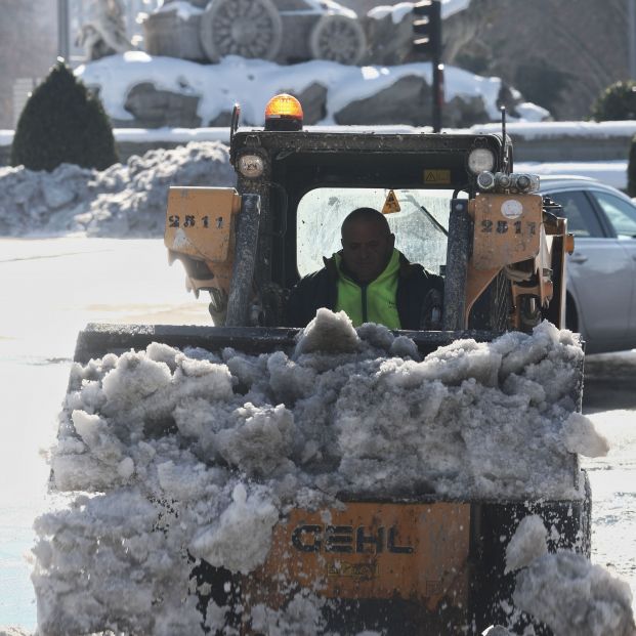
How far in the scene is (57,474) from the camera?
827 cm

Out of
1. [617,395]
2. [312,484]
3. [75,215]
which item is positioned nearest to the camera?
[312,484]

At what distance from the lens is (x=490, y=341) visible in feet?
29.0

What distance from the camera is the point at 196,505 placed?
26.6 feet

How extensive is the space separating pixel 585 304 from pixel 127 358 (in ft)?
44.2

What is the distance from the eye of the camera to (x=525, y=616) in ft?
27.5

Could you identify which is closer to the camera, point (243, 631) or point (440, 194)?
point (243, 631)

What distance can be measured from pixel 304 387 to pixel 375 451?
0.45 m

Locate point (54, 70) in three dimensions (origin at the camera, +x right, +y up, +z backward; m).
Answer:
(-5.13, 4.83, -59.66)

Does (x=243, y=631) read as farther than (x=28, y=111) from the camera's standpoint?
No

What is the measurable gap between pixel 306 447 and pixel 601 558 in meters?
4.22

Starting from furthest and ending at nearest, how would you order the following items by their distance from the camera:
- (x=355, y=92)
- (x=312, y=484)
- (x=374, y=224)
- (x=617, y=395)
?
(x=355, y=92) → (x=617, y=395) → (x=374, y=224) → (x=312, y=484)

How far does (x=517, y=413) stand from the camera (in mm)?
8141

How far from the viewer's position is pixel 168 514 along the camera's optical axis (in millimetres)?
8156

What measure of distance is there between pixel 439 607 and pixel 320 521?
1.54 ft

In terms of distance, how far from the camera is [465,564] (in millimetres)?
8477

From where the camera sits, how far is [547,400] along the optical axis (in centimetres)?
834

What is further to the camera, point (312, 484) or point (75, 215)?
point (75, 215)

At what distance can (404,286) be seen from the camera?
1217 centimetres

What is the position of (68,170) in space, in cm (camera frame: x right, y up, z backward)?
(-478, 282, -5850)

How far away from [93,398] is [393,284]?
380cm

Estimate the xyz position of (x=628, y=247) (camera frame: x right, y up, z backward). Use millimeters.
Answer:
(2265, 516, -22344)

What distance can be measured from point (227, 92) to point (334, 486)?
231 feet
